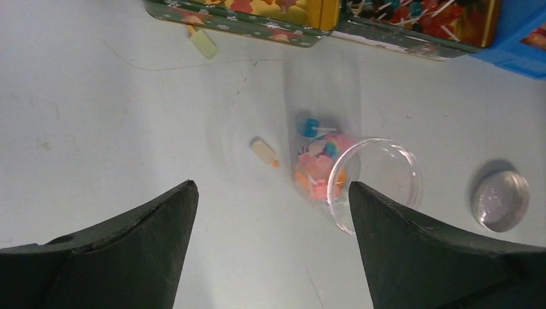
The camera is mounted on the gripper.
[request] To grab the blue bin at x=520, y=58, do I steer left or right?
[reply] Right, judging by the image.
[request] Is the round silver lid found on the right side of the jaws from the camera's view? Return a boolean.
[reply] true
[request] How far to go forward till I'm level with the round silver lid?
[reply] I'd say 0.116 m.
